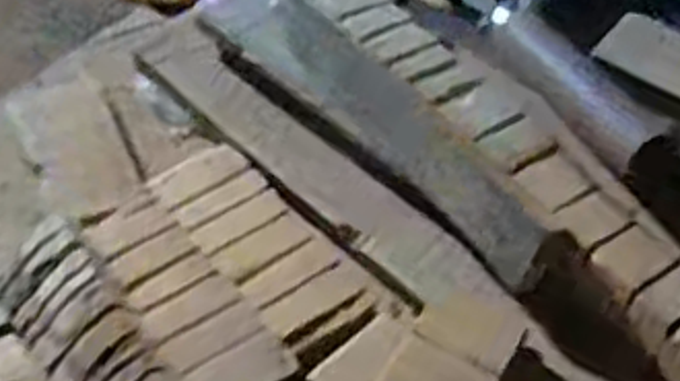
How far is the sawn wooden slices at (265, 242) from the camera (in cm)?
56.1
